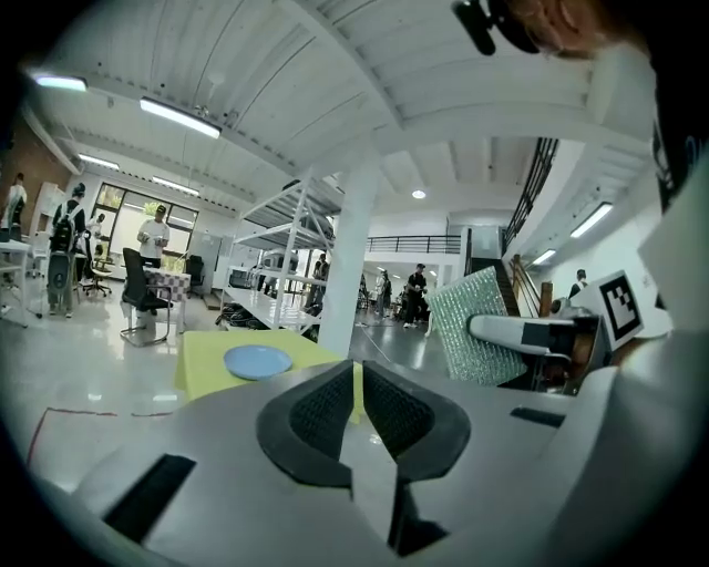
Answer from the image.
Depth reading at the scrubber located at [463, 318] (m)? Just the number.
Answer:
0.16
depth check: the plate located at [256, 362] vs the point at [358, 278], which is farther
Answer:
point at [358, 278]
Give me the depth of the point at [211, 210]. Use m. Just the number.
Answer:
3.94
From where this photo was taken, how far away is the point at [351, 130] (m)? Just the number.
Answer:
1.67
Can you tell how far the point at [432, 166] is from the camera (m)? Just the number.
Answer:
5.13
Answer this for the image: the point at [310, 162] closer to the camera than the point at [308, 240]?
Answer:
no
